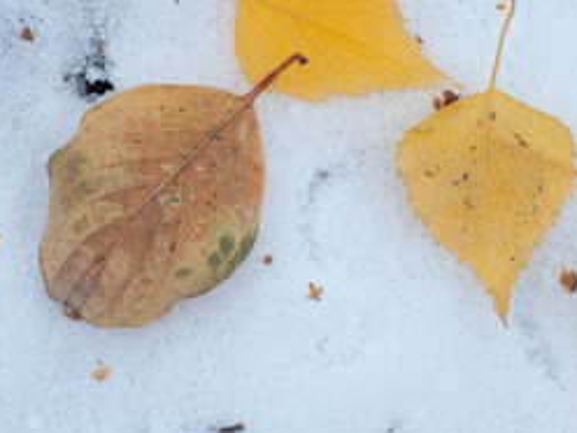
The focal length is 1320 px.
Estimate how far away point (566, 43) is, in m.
0.269
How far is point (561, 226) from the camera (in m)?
0.270
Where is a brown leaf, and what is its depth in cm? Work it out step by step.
Location: (152, 201)
Edges: (70, 306), (294, 57)
Size in the image = sqrt((294 - 70)**2 + (306 - 57)**2) = 335 px
True size ~ 6.5 cm
Distance from the camera = focal length * true size / size in the image = 1320 * 6.5 / 335 = 25.6 cm
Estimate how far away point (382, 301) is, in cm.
26.8
